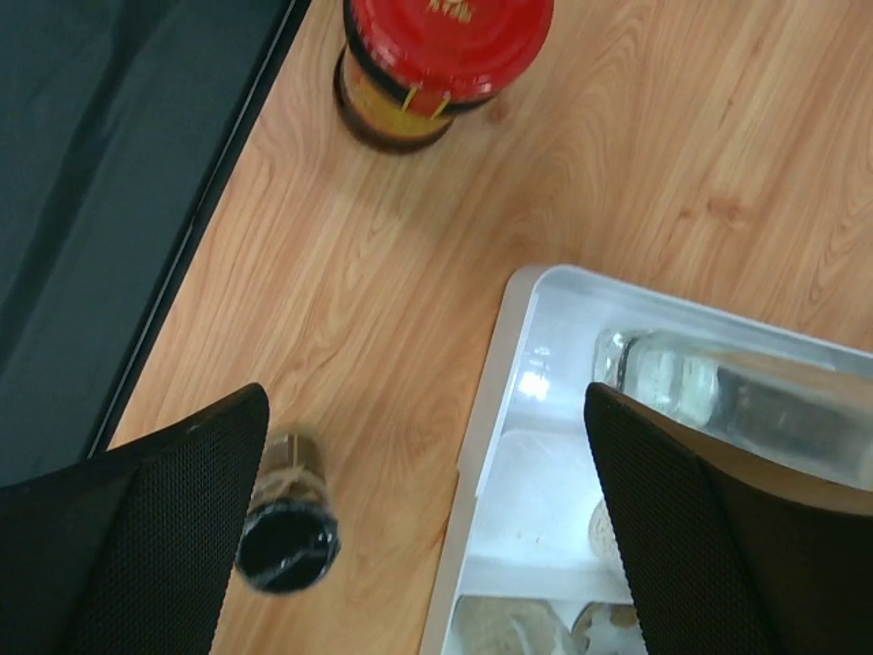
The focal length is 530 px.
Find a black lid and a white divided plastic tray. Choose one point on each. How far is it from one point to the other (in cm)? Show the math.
Black lid: at (289, 545), depth ≈ 20.6 cm
White divided plastic tray: at (528, 487), depth ≈ 34.0 cm
Gap across the image ≈ 12.0 cm
Depth gap = 34.0 - 20.6 = 13.4 cm
Straight-line distance = √(gap across the image² + depth gap²) = √(12.0² + 13.4²) = 18.0 cm
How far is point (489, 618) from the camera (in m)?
0.310
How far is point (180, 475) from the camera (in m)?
0.098
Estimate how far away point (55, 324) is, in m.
0.268
